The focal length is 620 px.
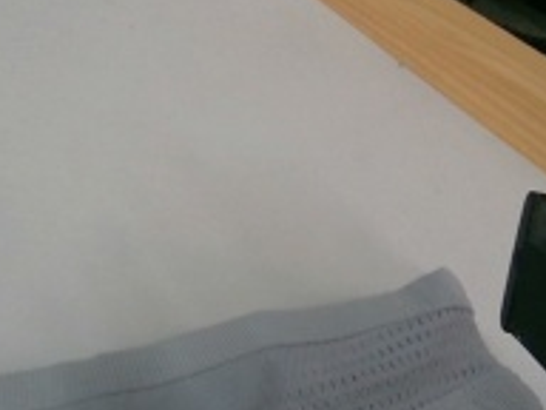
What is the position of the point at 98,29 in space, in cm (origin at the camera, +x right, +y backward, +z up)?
(-9.3, -31.7, 9.3)

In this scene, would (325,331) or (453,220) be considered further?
(453,220)

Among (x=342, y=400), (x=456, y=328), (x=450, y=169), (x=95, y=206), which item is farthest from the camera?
(x=450, y=169)

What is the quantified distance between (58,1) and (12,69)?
0.208ft

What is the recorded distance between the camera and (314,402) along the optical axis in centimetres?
15.4

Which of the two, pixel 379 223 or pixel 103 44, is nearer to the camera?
pixel 379 223

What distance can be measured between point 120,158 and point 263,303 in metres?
0.091

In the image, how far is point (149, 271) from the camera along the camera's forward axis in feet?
0.728

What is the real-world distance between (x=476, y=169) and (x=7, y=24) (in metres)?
0.244

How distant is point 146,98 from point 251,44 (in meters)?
0.068

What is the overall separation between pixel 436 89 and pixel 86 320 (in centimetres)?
22.1

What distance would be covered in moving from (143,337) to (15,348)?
0.043m

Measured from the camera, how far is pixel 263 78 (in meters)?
0.303

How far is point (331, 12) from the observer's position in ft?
1.129

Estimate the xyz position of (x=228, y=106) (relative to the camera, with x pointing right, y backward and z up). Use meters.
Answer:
(-0.021, -0.287, 0.046)

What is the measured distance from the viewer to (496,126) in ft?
1.058

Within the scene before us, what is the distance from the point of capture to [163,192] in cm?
24.8

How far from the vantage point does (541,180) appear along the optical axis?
0.273 metres

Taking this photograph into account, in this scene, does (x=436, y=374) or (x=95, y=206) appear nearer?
(x=436, y=374)

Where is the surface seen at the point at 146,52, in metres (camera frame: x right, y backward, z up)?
(-0.065, -0.307, 0.078)

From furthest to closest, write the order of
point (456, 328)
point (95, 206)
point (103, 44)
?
1. point (103, 44)
2. point (95, 206)
3. point (456, 328)

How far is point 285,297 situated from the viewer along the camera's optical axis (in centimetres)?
22.2

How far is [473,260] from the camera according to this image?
241 millimetres
